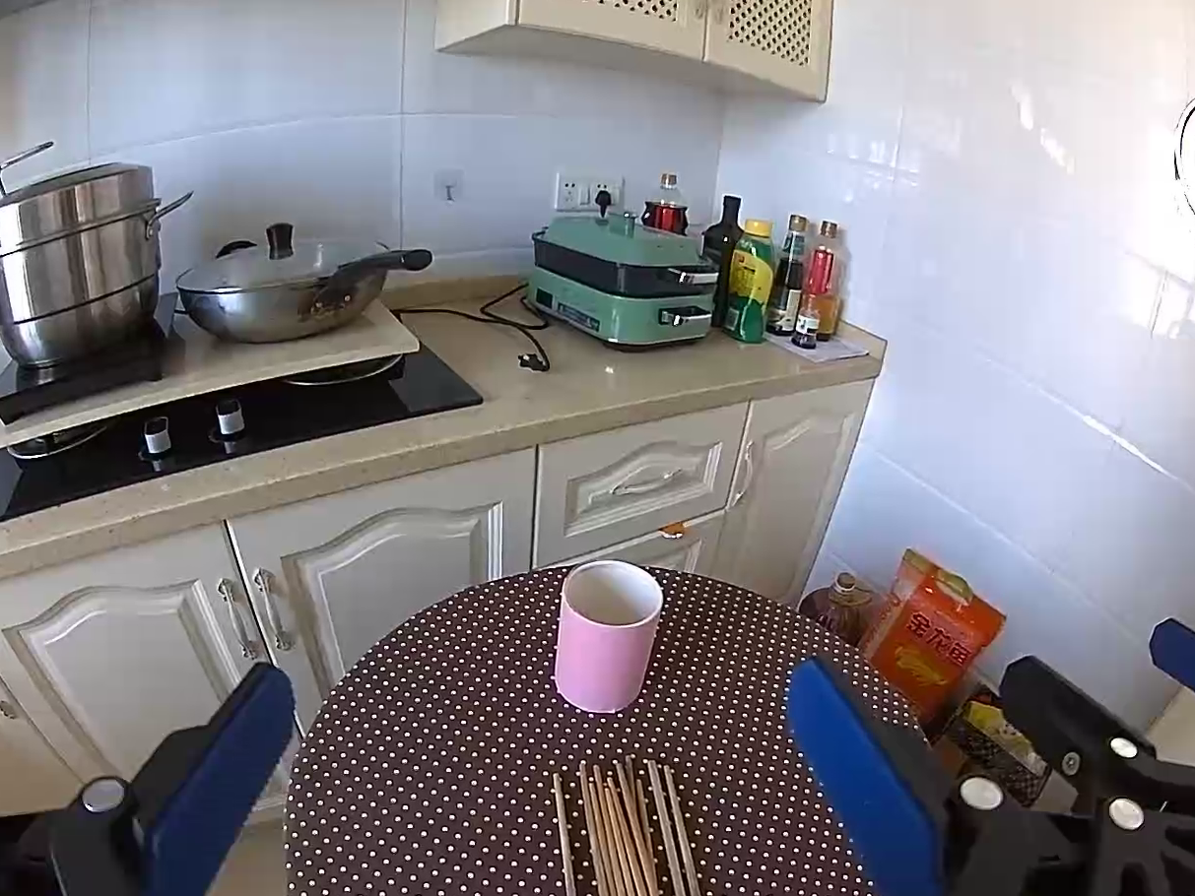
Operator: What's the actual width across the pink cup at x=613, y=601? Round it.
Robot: It's about 3 in across.
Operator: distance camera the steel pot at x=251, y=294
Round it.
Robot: Approximately 26 in.
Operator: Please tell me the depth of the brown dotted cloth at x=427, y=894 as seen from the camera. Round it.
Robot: About 14 in from the camera.
